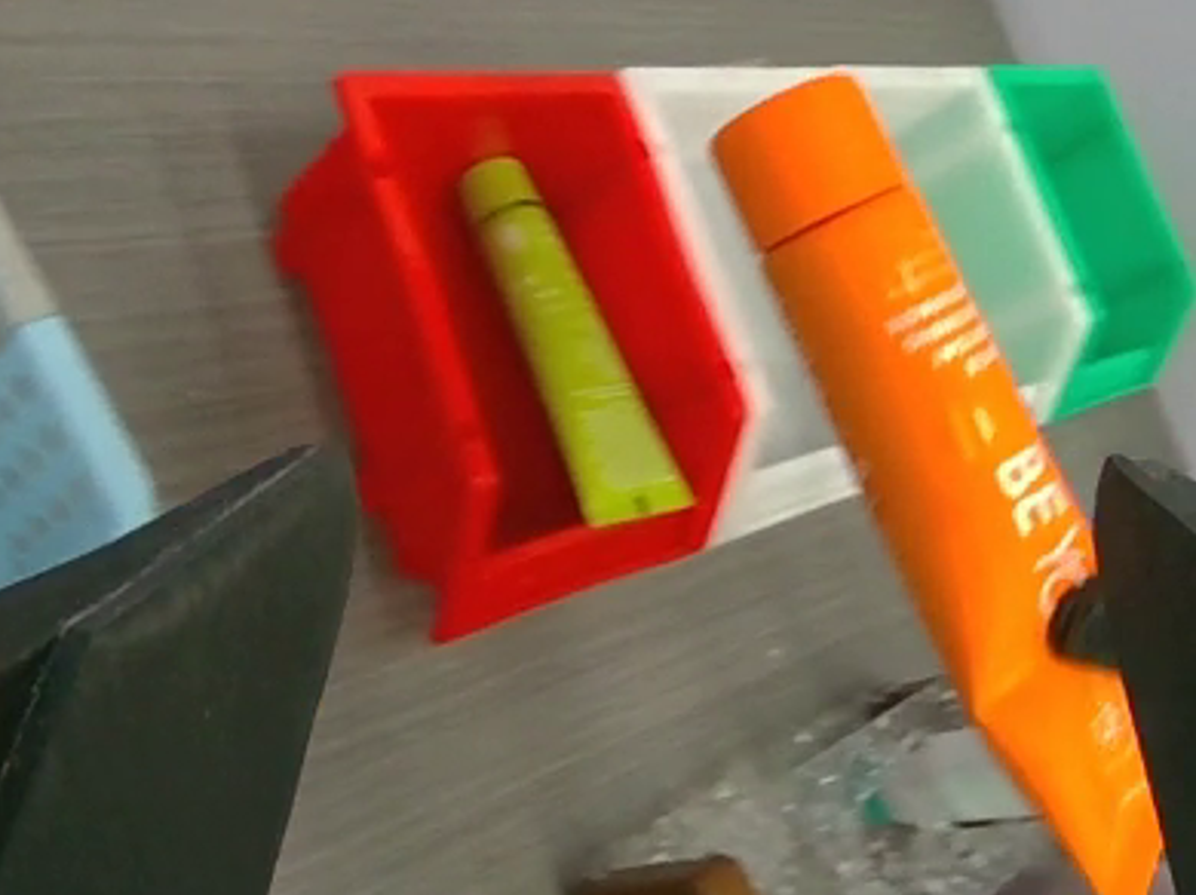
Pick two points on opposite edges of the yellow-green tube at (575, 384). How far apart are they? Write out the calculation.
Actual size: about 15.0 cm
Edge pixels: (469, 171), (643, 519)
Size in pixels = sqrt((643 - 469)^2 + (519 - 171)^2) = 389 px
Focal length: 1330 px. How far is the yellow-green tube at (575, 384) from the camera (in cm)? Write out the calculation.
Distance = focal length * actual size / size in pixels = 1330 * 15.0 / 389 = 51.3 cm
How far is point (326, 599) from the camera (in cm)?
14.2
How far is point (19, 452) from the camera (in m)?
0.342
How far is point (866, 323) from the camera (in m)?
0.213
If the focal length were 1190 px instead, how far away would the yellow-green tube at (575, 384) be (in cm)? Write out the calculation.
Distance = focal length * actual size / size in pixels = 1190 * 15.0 / 389 = 45.9 cm
